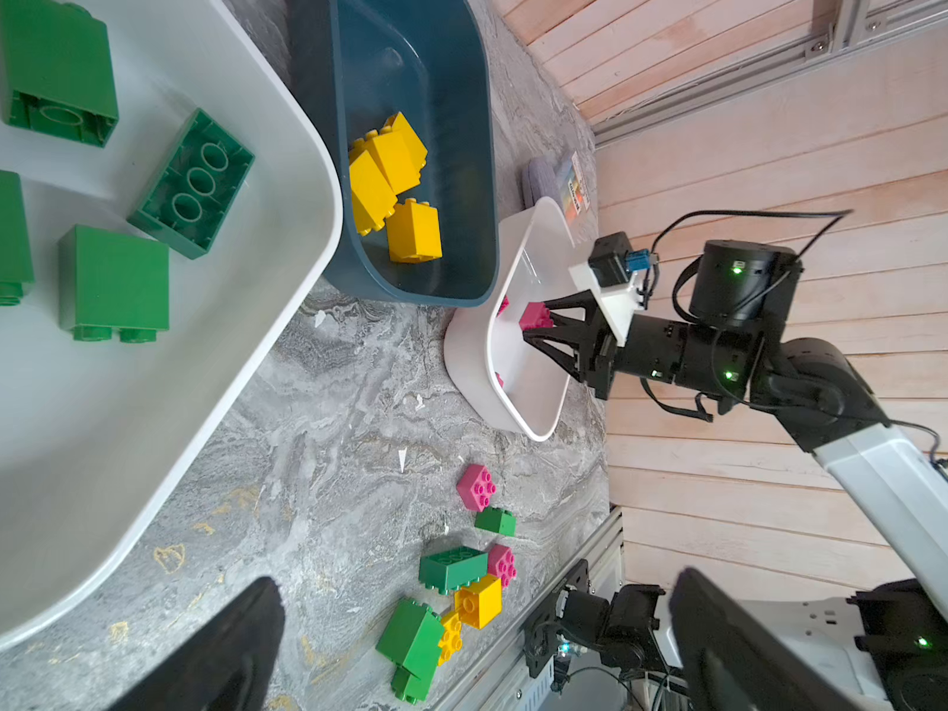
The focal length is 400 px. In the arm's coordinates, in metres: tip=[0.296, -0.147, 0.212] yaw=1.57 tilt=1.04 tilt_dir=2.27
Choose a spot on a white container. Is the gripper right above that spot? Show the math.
White container: pixel (66, 431)
Going straight down, the gripper lands at: (171, 500)
Error right in the image ~ -0.044 m
Error up in the image ~ 0.035 m
Image right, in the arm's axes = (cos(yaw), sin(yaw)) = (cos(1.57), sin(1.57)) = (0.001, 1.000)
Image up, in the arm's axes = (-sin(yaw), cos(yaw)) = (-1.000, 0.001)
Move = error right * image right + error up * image up = -0.044 * (0.001, 1.000) + 0.035 * (-1.000, 0.001) = (-0.035, -0.044) m
Goal = tip + move = (0.296, -0.147) + (-0.035, -0.044) = (0.261, -0.191) m
Length of the move = sqrt((-0.035)**2 + (-0.044)**2) = 0.056 m
Lined up (within 0.02 m)? 0.056 >= 0.02, so no
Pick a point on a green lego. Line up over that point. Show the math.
Green lego: pixel (54, 55)
Going straight down, the gripper lands at: (171, 500)
Error right in the image ~ -0.065 m
Error up in the image ~ 0.174 m
Image right, in the arm's axes = (cos(yaw), sin(yaw)) = (cos(1.57), sin(1.57)) = (0.001, 1.000)
Image up, in the arm's axes = (-sin(yaw), cos(yaw)) = (-1.000, 0.001)
Move = error right * image right + error up * image up = -0.065 * (0.001, 1.000) + 0.174 * (-1.000, 0.001) = (-0.174, -0.065) m
Goal = tip + move = (0.296, -0.147) + (-0.174, -0.065) = (0.122, -0.212) m
Length of the move = sqrt((-0.174)**2 + (-0.065)**2) = 0.186 m
Lined up before moving (within 0.02 m)? 0.186 >= 0.02, so no
